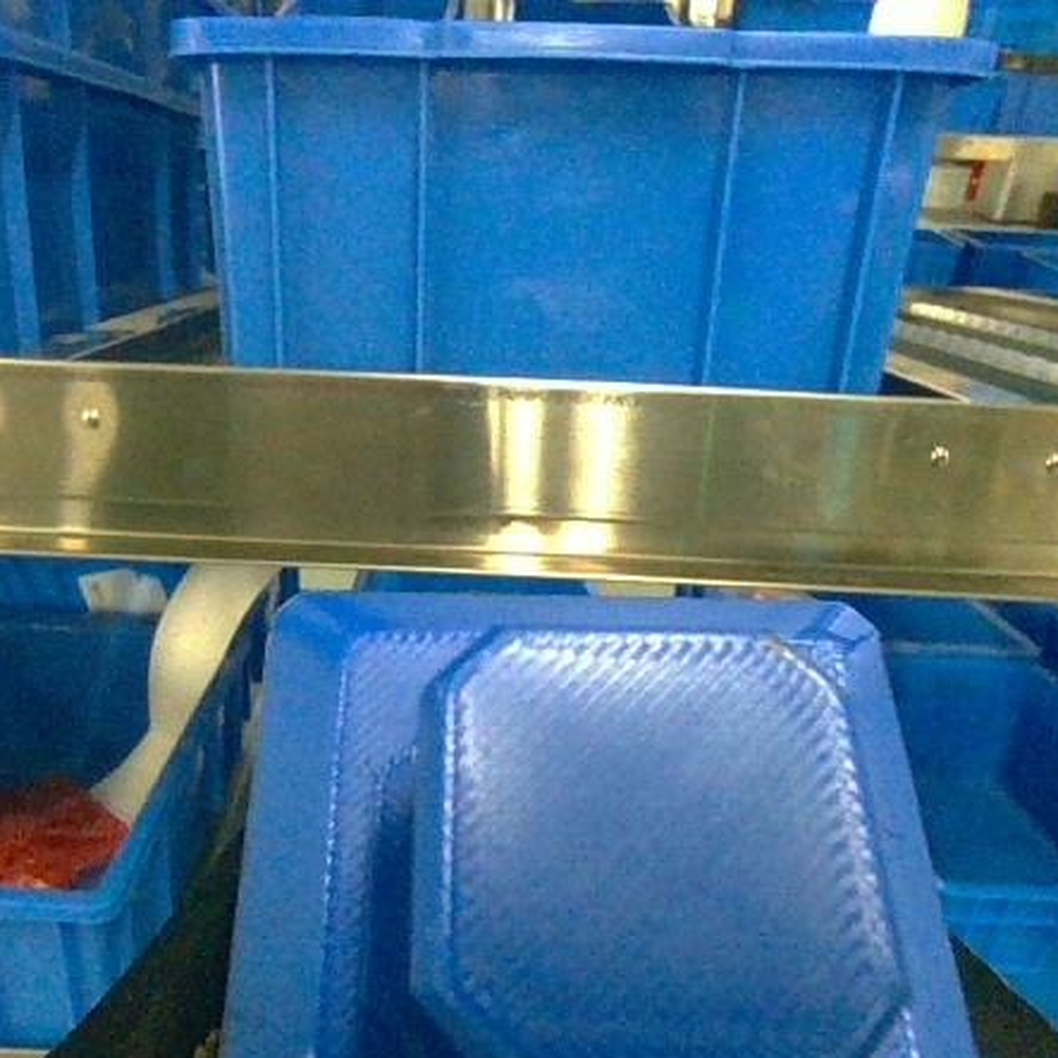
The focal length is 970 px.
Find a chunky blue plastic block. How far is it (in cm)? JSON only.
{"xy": [591, 882], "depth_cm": 6.1}
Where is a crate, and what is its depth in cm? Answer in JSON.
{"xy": [416, 220], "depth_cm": 42.7}
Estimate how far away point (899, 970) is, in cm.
6.1
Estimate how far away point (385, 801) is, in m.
0.065
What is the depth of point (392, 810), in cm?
6.5
